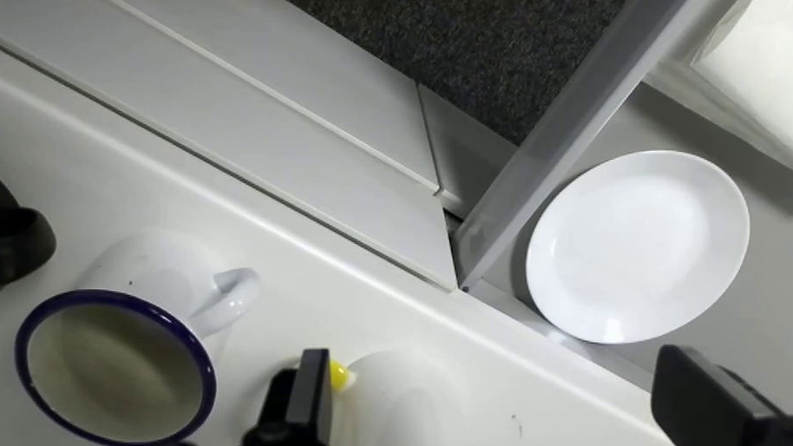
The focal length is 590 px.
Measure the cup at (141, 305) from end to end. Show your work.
Physical size ≈ 11.2 cm
Opposite edges: (87, 438), (171, 233)
Size in the image = √((171 − 87)² + (438 − 233)²) = 222 px
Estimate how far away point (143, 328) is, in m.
0.359
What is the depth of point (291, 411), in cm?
12.6
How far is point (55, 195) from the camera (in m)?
0.316
